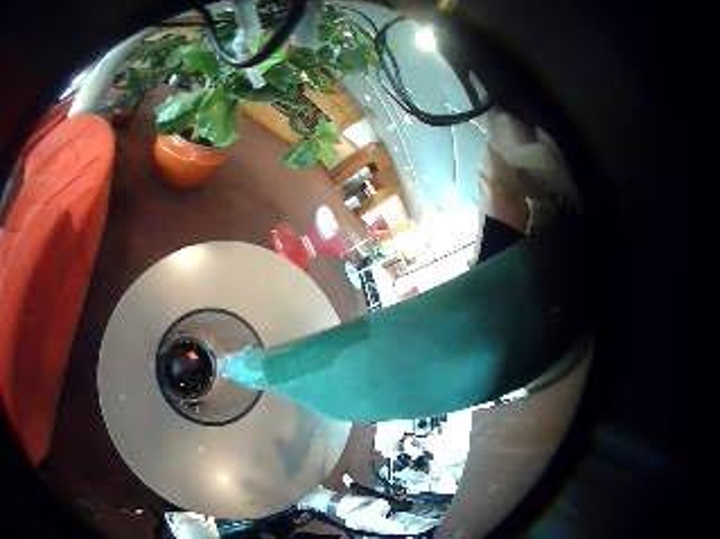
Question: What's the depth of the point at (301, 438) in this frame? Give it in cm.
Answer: The depth is 33.0 centimetres.

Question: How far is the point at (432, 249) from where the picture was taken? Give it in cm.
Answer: Its depth is about 501.1 centimetres.

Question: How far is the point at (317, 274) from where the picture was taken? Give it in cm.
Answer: It's 233.2 centimetres away.

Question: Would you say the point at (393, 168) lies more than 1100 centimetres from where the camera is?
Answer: nope

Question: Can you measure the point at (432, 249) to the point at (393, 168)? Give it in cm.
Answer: The distance is about 326.0 centimetres.

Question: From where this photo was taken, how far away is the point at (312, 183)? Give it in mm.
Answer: I'd estimate 4320 millimetres.

